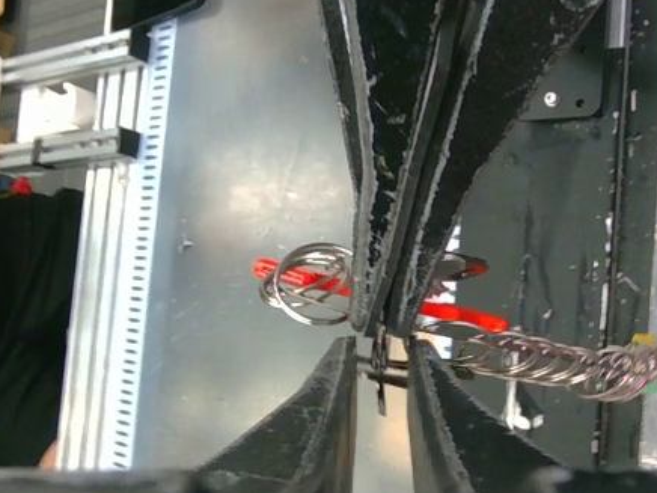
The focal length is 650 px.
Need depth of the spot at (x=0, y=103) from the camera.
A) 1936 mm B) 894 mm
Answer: B)
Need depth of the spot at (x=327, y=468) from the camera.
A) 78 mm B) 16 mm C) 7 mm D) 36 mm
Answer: A)
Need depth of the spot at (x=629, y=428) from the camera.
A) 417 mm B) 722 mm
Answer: A)
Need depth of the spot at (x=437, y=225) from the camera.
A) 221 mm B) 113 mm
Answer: B)
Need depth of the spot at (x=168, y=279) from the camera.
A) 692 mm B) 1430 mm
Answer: A)
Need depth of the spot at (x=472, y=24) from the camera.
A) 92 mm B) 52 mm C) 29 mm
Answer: A)
